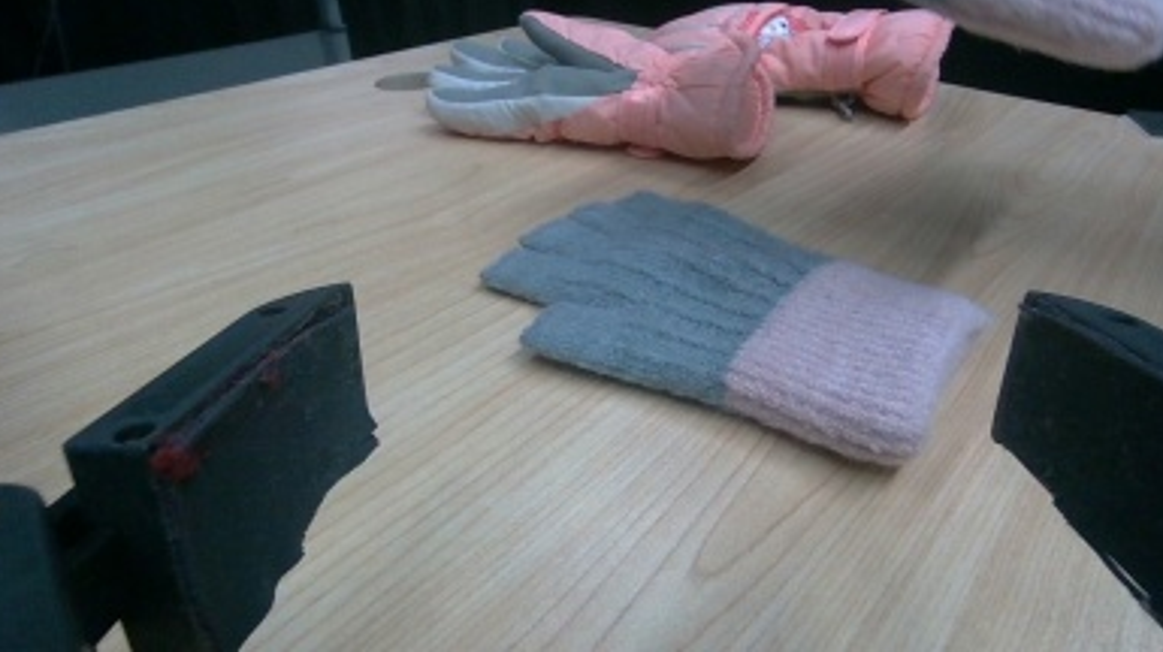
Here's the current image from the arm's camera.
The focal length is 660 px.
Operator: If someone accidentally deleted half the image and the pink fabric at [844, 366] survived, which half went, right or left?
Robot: left
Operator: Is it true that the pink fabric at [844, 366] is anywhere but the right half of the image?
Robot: no
